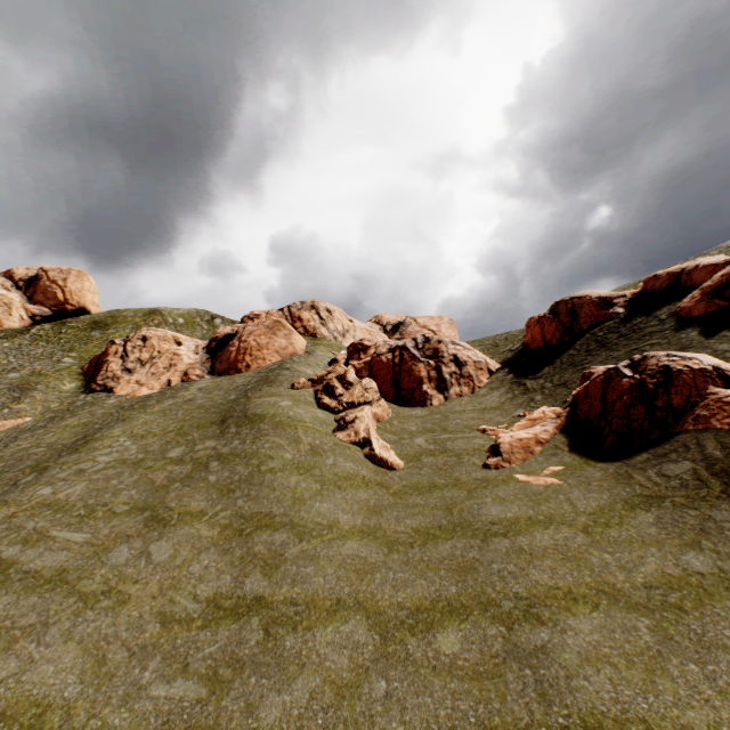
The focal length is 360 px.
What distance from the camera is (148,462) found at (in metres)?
18.0

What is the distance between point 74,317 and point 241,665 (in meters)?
66.5

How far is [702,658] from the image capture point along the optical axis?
7031mm

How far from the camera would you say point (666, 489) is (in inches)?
458

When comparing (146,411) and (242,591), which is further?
(146,411)

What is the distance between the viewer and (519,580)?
9758 millimetres

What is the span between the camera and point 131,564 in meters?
12.0

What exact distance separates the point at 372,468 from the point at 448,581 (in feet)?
24.2

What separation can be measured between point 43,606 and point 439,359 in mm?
24543

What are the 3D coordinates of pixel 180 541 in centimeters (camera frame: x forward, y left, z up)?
(1286, 649, -621)

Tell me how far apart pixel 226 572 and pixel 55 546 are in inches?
261

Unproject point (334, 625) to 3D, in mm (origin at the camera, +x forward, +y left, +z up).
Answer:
(9398, 778, -6711)

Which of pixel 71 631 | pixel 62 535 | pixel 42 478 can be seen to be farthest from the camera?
pixel 42 478

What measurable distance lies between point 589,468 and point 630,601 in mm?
6282

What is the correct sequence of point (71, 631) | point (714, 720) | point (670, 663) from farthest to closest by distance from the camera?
point (71, 631) > point (670, 663) > point (714, 720)

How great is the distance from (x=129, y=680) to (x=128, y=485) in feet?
30.5

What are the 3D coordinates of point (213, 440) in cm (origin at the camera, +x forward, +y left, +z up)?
(1900, 787, -395)

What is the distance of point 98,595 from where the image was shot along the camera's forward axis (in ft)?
35.6

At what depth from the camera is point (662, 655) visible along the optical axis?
23.7 feet

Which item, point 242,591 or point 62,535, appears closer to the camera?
point 242,591

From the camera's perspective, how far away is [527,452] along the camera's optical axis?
53.8 ft

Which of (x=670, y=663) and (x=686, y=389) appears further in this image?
(x=686, y=389)

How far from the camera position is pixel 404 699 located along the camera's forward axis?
7449mm
